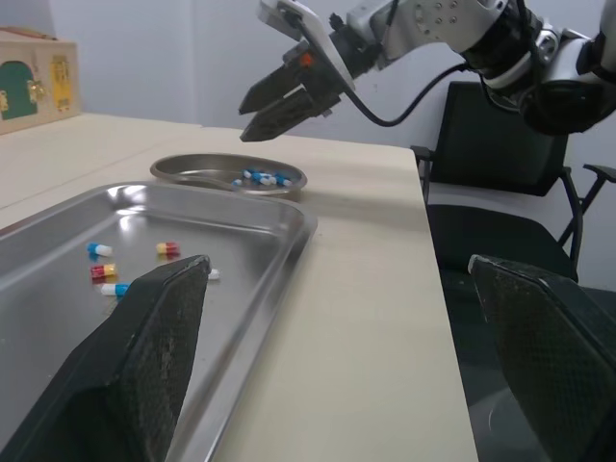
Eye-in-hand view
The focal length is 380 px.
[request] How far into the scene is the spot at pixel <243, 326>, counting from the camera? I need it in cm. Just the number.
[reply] 22.4
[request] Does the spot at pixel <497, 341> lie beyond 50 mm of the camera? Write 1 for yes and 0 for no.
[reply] 1
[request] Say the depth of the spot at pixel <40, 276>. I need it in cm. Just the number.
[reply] 25.3
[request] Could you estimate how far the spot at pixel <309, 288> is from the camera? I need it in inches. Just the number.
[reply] 10.6
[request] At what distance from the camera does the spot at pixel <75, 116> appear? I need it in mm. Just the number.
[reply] 743
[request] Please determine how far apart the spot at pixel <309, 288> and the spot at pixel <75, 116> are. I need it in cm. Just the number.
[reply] 71.4
